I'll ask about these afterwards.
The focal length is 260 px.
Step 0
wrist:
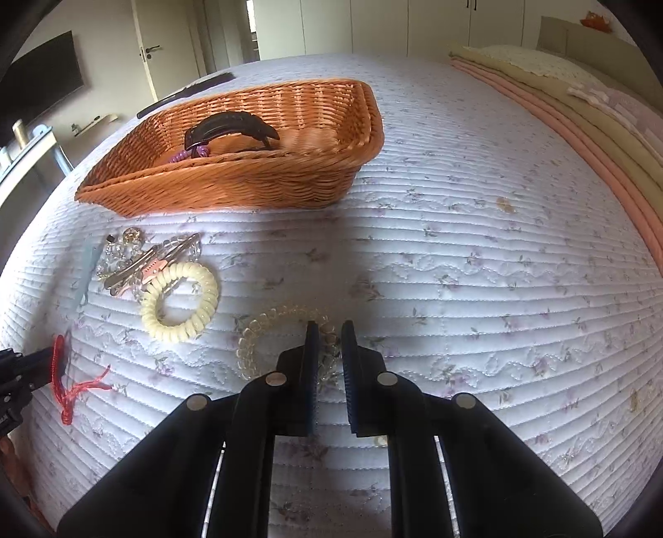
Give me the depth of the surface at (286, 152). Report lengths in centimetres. Around 12.7 cm
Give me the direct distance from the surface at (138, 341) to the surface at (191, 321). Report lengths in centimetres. Around 4.6 cm
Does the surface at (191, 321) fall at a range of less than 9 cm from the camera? No
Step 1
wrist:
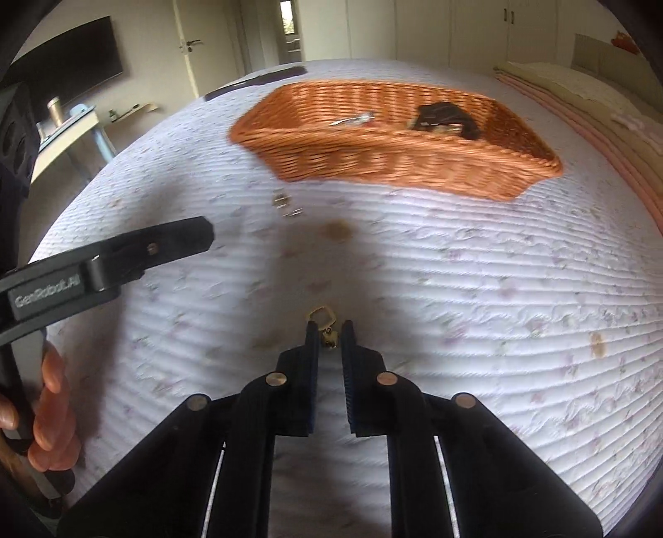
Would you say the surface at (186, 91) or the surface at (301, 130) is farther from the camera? The surface at (186, 91)
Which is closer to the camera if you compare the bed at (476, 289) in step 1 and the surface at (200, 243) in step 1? The surface at (200, 243) in step 1
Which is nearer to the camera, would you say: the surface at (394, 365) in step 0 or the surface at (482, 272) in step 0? The surface at (394, 365) in step 0
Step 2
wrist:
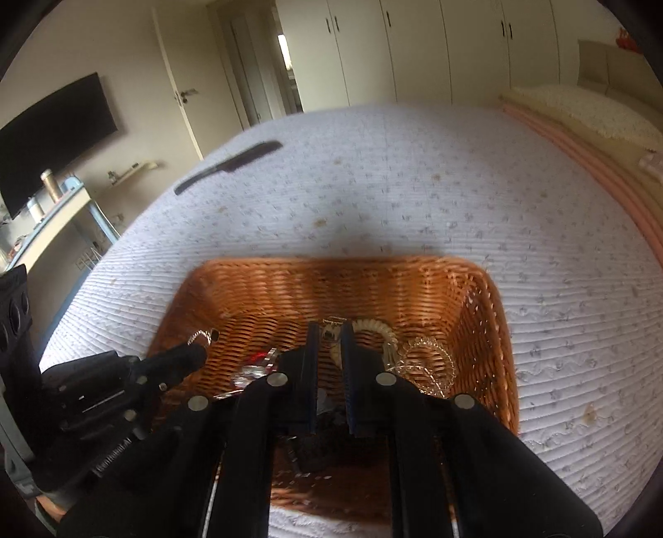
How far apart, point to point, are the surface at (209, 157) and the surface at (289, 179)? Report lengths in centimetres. Around 57.3 cm
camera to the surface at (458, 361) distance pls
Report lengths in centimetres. Around 17.9 cm
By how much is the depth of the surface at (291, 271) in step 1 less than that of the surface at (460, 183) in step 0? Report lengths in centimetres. 5.1 cm
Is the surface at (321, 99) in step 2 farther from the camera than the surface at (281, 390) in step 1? Yes
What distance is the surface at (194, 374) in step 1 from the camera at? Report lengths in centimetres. Around 11.7 cm
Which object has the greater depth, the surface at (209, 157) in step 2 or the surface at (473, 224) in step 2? The surface at (209, 157) in step 2
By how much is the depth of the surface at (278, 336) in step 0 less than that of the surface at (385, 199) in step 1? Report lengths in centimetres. 6.9 cm
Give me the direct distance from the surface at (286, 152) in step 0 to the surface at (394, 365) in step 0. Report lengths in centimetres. Around 12.5 cm
